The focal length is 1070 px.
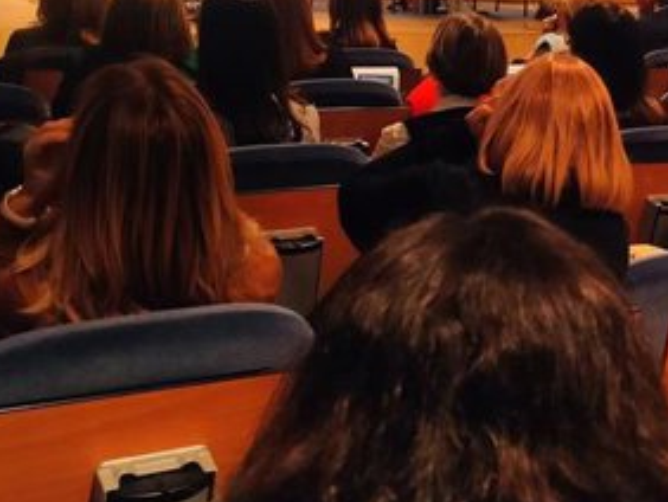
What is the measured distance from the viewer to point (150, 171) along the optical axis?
1611 millimetres

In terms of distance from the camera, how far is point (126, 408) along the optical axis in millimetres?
1418

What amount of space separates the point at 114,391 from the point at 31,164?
517mm

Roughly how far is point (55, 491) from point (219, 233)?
43 cm

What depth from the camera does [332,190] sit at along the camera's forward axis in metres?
2.39

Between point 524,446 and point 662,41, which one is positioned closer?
point 524,446

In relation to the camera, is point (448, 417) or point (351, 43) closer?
point (448, 417)

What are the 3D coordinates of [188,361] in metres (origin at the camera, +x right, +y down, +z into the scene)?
(-0.18, 0.14, 1.45)

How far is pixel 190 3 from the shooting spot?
22.2ft

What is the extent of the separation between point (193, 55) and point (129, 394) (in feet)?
6.49

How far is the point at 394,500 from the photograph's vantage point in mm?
703

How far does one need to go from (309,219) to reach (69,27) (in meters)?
1.56

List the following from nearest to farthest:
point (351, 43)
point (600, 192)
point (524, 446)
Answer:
1. point (524, 446)
2. point (600, 192)
3. point (351, 43)

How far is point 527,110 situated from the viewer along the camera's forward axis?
79.8 inches

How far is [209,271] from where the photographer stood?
5.46 feet

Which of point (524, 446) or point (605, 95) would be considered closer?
point (524, 446)

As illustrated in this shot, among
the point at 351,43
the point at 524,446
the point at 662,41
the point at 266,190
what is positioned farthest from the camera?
the point at 662,41

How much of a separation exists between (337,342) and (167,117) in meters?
0.91

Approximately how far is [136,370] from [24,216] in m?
0.43

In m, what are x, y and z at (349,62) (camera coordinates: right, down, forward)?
(0.06, -0.68, 3.89)

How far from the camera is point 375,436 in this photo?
0.73 m

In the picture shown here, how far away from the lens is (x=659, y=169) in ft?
9.17

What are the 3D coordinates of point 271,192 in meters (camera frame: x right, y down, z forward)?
(-0.13, -0.13, 2.37)
